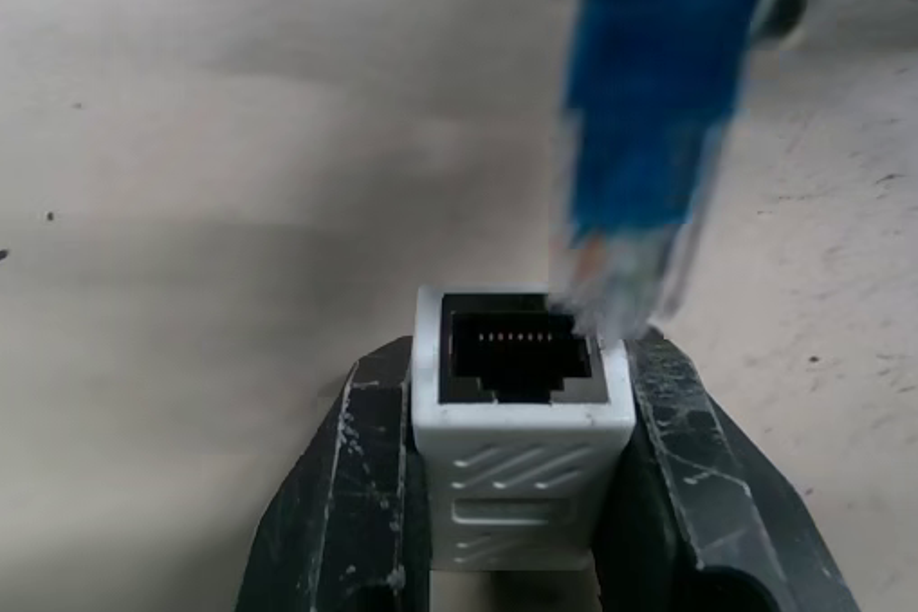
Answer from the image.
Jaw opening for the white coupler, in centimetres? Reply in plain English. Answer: Something like 2.1 centimeters.
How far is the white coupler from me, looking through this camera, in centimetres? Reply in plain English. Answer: Looks like 6.9 centimeters.
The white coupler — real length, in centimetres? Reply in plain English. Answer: Maybe 3.1 centimeters.
